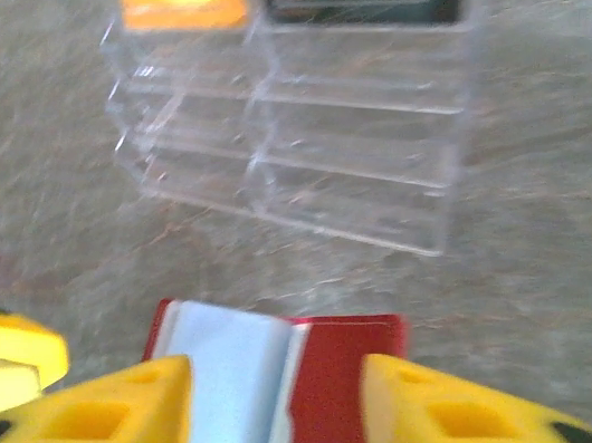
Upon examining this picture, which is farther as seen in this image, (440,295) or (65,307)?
(65,307)

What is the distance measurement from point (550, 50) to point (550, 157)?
0.065m

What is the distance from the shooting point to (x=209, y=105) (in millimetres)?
300

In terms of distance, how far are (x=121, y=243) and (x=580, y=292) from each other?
0.822 ft

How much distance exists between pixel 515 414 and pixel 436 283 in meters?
0.143

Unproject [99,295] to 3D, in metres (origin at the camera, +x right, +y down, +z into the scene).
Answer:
(-0.123, 0.046, 0.269)

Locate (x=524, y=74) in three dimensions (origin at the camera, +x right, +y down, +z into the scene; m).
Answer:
(0.121, -0.078, 0.233)

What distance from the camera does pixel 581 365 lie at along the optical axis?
177 mm

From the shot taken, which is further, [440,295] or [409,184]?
[409,184]

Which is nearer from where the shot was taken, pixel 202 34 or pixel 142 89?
pixel 202 34

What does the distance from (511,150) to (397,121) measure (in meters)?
0.061

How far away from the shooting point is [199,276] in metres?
0.250

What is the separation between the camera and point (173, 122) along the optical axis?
30.6cm

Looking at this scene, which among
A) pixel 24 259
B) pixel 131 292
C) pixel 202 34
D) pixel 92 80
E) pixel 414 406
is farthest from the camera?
pixel 92 80

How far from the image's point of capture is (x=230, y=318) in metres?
0.215

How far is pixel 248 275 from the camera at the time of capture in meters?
0.240

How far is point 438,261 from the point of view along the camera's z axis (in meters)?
0.210

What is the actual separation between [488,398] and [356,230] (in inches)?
6.23

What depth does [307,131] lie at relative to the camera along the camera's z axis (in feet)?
0.866

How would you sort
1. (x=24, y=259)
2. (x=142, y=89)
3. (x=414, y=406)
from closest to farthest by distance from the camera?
1. (x=414, y=406)
2. (x=24, y=259)
3. (x=142, y=89)

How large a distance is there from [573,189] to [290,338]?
148 mm

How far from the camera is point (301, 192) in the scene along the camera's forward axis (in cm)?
24.9

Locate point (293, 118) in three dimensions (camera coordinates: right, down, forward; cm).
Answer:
(-0.2, -6.4, 27.1)
